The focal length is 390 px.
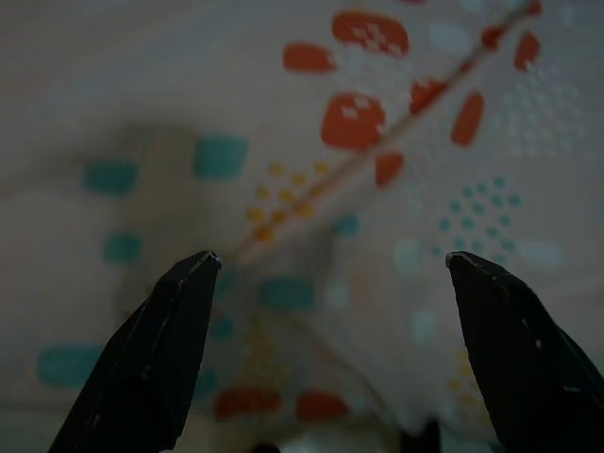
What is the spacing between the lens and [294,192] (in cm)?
19.2

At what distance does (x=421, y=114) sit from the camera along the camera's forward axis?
202 mm

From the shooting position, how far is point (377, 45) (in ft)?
0.65

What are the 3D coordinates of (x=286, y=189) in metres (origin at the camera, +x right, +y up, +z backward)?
(-0.009, 0.018, -0.191)

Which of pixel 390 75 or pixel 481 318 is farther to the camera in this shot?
pixel 390 75

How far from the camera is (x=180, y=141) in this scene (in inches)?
6.97

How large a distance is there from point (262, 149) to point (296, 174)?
2.1 cm

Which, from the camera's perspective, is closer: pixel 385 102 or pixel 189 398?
pixel 189 398

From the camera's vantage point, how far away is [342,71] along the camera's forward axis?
0.19 metres

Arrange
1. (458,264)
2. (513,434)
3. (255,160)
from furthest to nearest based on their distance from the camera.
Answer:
(255,160)
(458,264)
(513,434)

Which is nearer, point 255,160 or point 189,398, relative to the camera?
point 189,398

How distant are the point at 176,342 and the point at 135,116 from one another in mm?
129

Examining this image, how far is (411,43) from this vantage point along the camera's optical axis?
0.662 ft

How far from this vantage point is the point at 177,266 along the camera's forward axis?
0.10m

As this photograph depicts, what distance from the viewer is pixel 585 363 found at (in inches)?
2.68

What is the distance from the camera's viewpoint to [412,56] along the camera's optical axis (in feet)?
0.66

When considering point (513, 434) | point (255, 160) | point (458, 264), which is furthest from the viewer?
point (255, 160)

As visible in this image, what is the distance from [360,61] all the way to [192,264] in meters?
0.15

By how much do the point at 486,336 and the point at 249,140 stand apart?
13.5 centimetres

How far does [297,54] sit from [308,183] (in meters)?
0.06

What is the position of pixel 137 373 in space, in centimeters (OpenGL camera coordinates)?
(-3.0, -2.6, -6.7)

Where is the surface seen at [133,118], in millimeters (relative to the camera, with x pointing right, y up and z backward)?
(-77, 48, -172)
